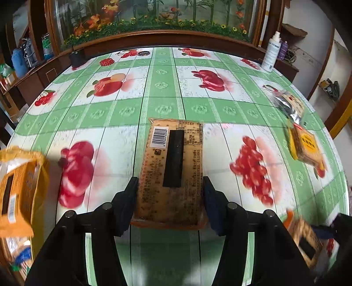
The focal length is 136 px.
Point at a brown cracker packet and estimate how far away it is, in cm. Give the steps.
Pixel: (173, 166)
Edge pixels: (141, 172), (202, 175)
Size in pixels = √((202 - 141)² + (175 - 172)²) = 61 px
True size ≈ 5.4 cm
Distance from the camera = focal length · true size / size in pixels = 136 · 5.4 / 61 = 12.0 cm
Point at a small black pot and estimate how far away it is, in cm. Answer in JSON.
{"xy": [76, 58], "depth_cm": 29.3}
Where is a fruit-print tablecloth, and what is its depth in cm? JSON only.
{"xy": [153, 105], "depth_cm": 18.7}
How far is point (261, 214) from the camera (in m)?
0.063
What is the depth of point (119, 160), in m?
0.137
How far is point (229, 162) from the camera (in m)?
0.137
